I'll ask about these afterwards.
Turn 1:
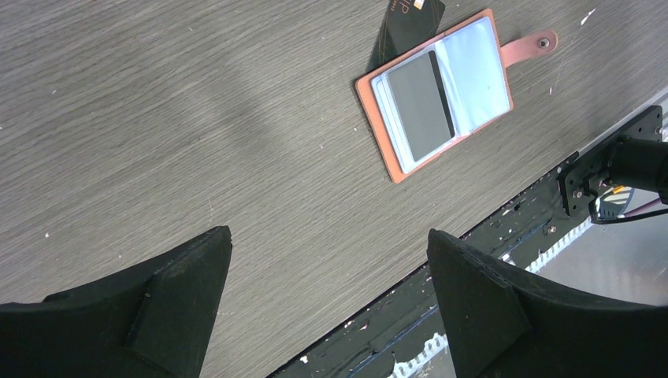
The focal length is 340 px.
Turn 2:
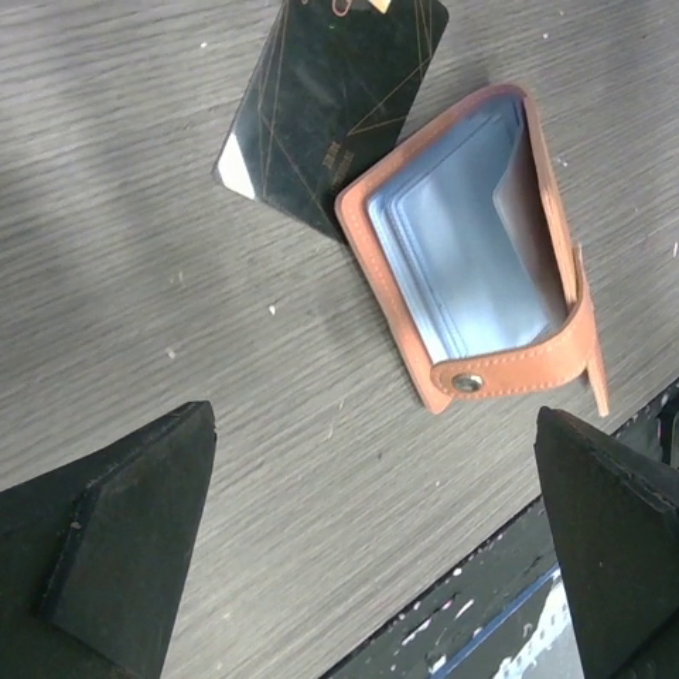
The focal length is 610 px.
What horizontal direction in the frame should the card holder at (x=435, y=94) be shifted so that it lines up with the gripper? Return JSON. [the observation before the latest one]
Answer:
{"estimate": "left"}
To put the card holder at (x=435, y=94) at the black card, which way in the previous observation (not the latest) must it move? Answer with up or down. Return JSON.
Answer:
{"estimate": "up"}
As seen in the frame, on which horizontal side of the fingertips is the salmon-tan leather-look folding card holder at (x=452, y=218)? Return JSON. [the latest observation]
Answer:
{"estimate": "right"}
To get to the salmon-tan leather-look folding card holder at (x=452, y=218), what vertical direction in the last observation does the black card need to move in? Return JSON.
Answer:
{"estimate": "down"}
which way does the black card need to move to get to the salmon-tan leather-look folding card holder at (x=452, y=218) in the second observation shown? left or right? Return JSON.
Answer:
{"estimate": "right"}
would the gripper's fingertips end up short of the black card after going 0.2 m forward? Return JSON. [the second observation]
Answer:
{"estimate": false}
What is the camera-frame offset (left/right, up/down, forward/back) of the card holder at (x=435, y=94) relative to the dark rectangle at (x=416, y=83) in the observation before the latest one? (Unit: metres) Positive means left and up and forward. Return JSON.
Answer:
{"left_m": -0.020, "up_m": -0.007, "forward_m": 0.011}
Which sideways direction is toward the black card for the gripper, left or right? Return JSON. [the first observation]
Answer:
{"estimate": "right"}
